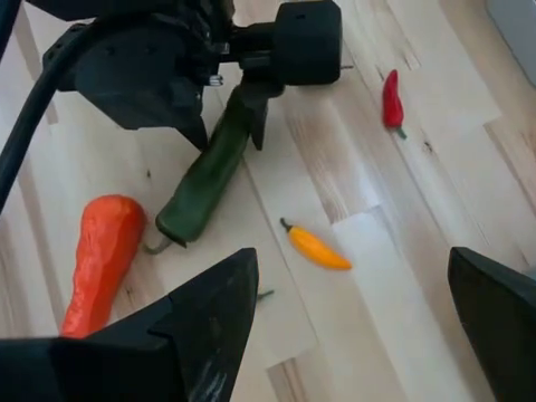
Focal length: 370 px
If a spotlight sweeping sideways lit the dark green long vegetable at pixel (206,178) first and then the small orange chili at pixel (318,247), which way was it moving, right or left?
=> right
In standard image pixel coordinates, would the check x(the small orange chili at pixel (318,247)) > x(the dark green long vegetable at pixel (206,178)) pass?
=> yes
Suppose another picture is butted against this photo's left edge. Is the red chili at pixel (392,101) nearer that shared border than the opposite edge?
=> no
